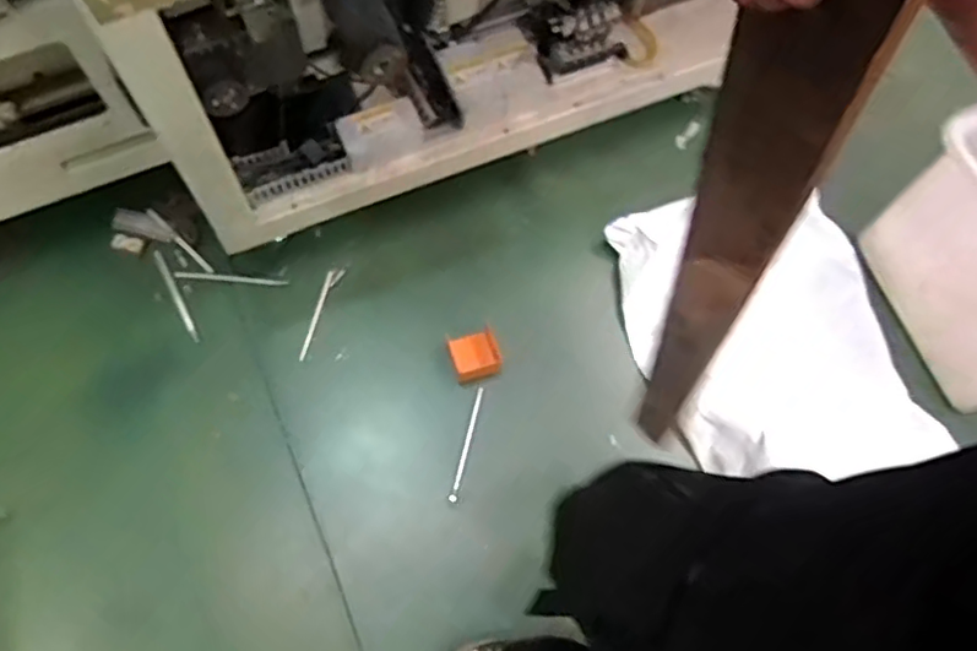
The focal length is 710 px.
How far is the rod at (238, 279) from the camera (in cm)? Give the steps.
Edges: (175, 275), (289, 284)
True span ≈ 25.8 cm
Apparent span = √((289 - 175)² + (284 - 275)²) = 114 px
Distance = focal length × true span / apparent span = 710 × 25.8 / 114 = 160.7 cm
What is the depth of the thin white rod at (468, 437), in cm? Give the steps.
Edges: (482, 385), (451, 505)
True span ≈ 26.0 cm
Apparent span = √((482 - 451)² + (505 - 385)²) = 124 px
Distance = focal length × true span / apparent span = 710 × 26.0 / 124 = 148.9 cm
